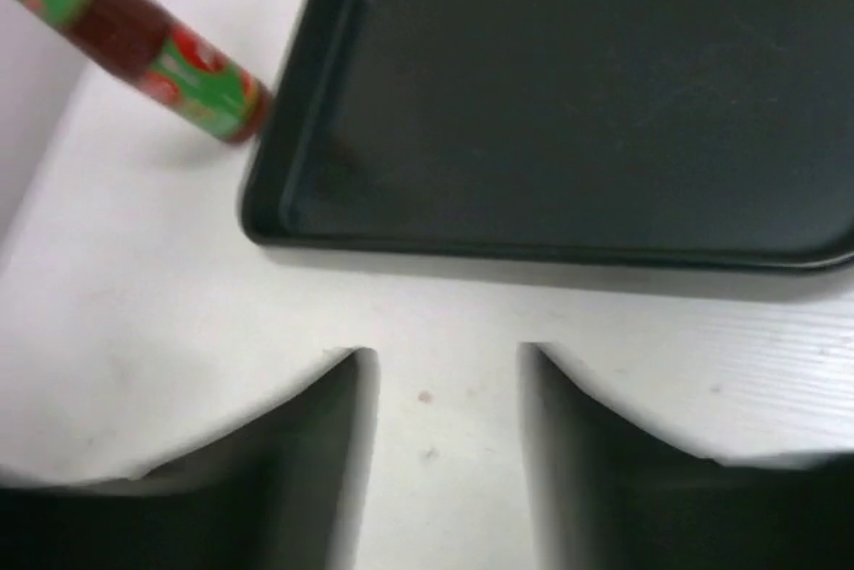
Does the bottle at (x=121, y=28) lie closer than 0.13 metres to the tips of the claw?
No.
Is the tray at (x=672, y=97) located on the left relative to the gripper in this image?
No.
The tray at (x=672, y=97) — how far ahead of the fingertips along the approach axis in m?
Approximately 0.151 metres.
